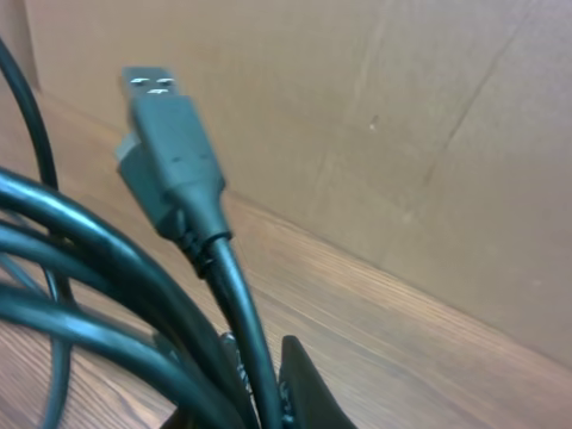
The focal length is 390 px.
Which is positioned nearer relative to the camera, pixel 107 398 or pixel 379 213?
pixel 107 398

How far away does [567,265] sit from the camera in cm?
50.9

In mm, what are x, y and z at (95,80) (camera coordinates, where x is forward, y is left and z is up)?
(746, 378, 266)

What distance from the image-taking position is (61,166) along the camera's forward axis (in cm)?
66.8

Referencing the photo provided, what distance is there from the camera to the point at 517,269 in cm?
54.3

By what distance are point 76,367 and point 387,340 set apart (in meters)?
0.395

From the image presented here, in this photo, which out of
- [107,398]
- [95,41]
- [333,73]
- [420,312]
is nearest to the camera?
[107,398]

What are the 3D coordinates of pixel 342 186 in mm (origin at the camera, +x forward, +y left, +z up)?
(605, -87, 44)

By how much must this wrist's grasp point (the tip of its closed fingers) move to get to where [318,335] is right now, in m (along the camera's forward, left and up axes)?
(0.429, -0.048, -0.129)

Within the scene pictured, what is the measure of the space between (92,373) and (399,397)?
0.365 metres

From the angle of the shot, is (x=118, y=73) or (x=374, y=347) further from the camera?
(x=118, y=73)

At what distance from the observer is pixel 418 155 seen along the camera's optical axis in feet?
1.731

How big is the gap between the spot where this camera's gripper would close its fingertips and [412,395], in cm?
46.7

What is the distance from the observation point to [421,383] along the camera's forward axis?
0.502m

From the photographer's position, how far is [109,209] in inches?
24.22

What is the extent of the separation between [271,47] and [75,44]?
434mm

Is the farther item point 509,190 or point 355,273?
point 355,273

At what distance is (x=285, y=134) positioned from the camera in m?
0.608

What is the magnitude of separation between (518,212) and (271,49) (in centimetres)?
39.8

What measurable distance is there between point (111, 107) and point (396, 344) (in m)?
0.679

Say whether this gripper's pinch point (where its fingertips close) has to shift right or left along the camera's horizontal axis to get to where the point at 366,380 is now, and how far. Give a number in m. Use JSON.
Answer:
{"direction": "right", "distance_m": 0.104}

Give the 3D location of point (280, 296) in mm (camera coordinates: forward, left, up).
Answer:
(559, 9, -118)

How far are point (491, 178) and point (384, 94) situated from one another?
17.3 cm

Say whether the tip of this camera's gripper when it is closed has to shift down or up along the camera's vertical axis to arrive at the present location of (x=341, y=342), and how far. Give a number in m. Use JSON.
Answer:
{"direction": "down", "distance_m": 0.138}

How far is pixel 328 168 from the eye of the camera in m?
0.603

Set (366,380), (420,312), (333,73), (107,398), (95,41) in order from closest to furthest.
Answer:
(107,398)
(366,380)
(333,73)
(420,312)
(95,41)

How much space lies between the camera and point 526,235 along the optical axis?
0.515 m
